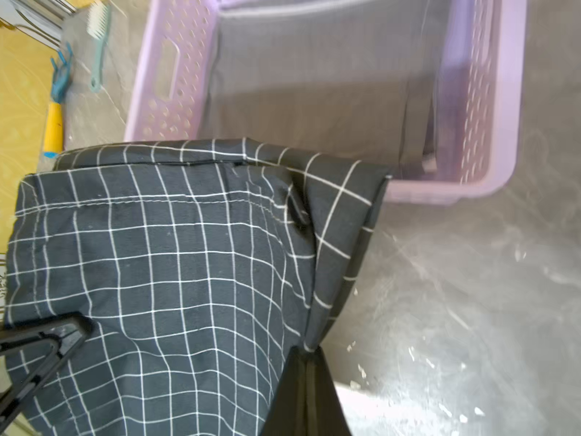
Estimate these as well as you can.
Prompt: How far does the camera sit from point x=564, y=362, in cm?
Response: around 17.2 cm

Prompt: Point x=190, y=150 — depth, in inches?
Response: around 5.3 in

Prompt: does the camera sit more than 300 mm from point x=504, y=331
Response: no

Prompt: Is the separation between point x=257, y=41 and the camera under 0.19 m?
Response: no

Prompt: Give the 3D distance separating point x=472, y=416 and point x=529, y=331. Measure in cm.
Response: around 7.7 cm

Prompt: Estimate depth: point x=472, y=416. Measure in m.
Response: around 0.190 m

